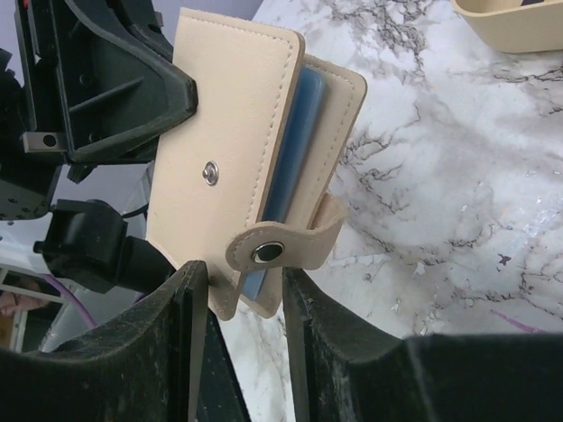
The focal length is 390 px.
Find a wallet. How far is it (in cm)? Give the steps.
Pixel: (243, 58)
Endpoints: (229, 319), (277, 27)
Apparent span = sqrt((277 - 229)**2 + (319 - 27)**2) = 296 px
Real span ~ 10.2 cm
Depth = focal length * real span / apparent span = 390 * 10.2 / 296 = 13.4 cm
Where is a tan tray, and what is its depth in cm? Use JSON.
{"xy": [554, 24], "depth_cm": 19.0}
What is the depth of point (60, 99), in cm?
19.7
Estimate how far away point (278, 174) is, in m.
0.134
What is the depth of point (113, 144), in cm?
17.8
